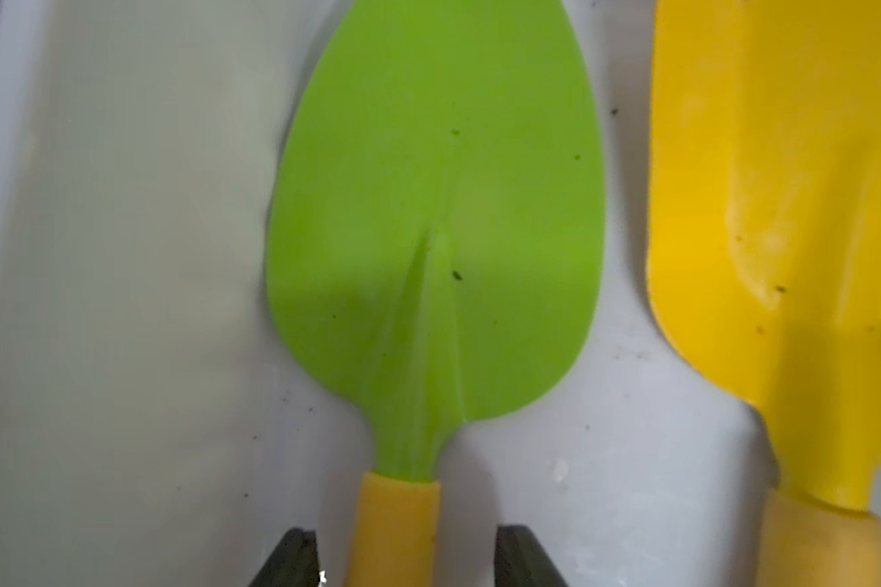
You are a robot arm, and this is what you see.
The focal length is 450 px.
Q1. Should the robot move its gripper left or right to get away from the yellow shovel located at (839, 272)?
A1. left

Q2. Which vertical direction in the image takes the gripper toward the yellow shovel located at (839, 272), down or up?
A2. up

